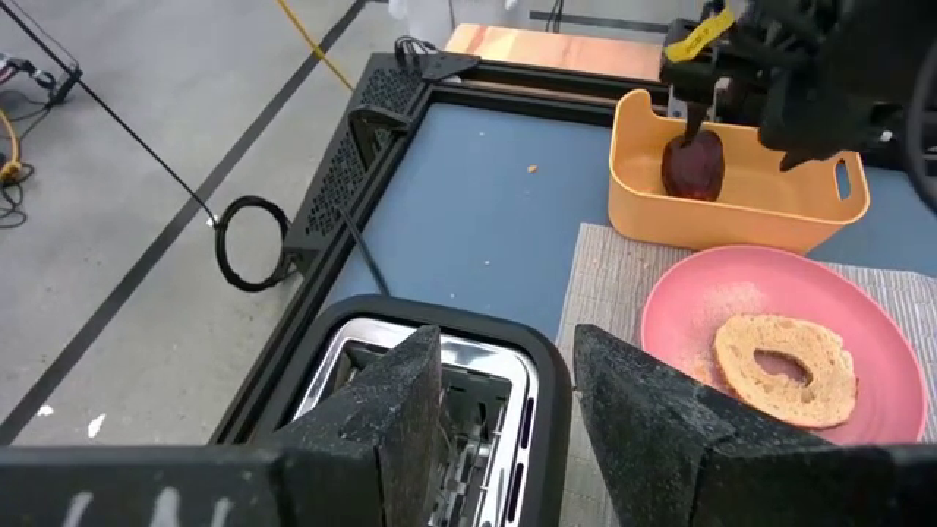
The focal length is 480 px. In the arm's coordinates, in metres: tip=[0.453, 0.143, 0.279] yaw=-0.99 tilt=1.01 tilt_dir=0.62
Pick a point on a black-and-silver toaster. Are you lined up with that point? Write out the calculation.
Black-and-silver toaster: at (548, 398)
Where the gripper would land if lowered straight down: (517, 465)
Gap right in the image ≈ 0.014 m
Gap up in the image ≈ 0.027 m
Image right, in the arm's axes = (cos(yaw), sin(yaw)) = (cos(-0.99), sin(-0.99)) = (0.549, -0.836)
Image up, in the arm's axes = (-sin(yaw), cos(yaw)) = (0.836, 0.549)
Move = gap right × image right + gap up × image up = 0.014 × (0.549, -0.836) + 0.027 × (0.836, 0.549) = (0.030, 0.003) m
Target = tip + move = (0.453, 0.143) + (0.030, 0.003) = (0.483, 0.146) m
Distance to move = √(0.030² + 0.003²) = 0.030 m
Lined up (within 0.02 m)? 0.030 ≥ 0.02, so no
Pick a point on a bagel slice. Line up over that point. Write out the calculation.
Bagel slice: at (782, 365)
Where the gripper would land if lowered straight down: (517, 465)
Gap right in the image ≈ 0.214 m
Gap up in the image ≈ 0.112 m
Image right, in the arm's axes = (cos(yaw), sin(yaw)) = (cos(-0.99), sin(-0.99)) = (0.549, -0.836)
Image up, in the arm's axes = (-sin(yaw), cos(yaw)) = (0.836, 0.549)
Move = gap right × image right + gap up × image up = 0.214 × (0.549, -0.836) + 0.112 × (0.836, 0.549) = (0.211, -0.117) m
Target = tip + move = (0.453, 0.143) + (0.211, -0.117) = (0.664, 0.026) m
Distance to move = √(0.211² + (-0.117)²) = 0.241 m
Lined up before moving (within 0.02 m)? 0.241 ≥ 0.02, so no
